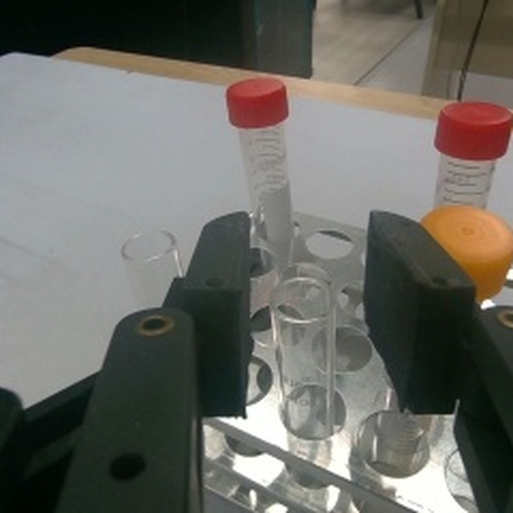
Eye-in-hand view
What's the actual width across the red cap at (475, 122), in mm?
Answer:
20
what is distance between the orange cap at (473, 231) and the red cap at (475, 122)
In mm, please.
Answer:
48
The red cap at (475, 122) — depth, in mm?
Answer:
130
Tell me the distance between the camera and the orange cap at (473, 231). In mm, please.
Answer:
99
